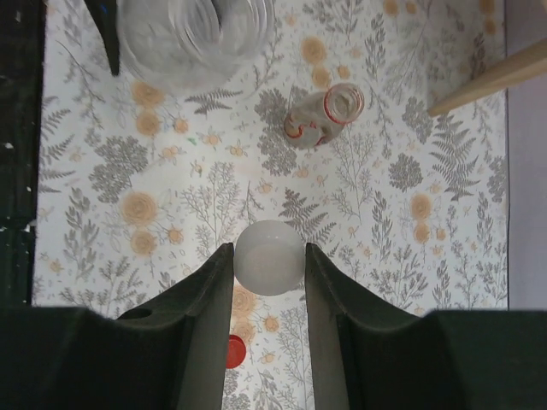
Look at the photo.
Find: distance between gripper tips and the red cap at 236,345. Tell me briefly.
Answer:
Estimated at 0.319 metres.
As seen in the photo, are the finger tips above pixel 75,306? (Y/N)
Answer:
Y.
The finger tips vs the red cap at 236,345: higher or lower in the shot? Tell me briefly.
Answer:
The finger tips are higher in the shot.
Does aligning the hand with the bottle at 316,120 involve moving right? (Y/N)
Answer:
Y
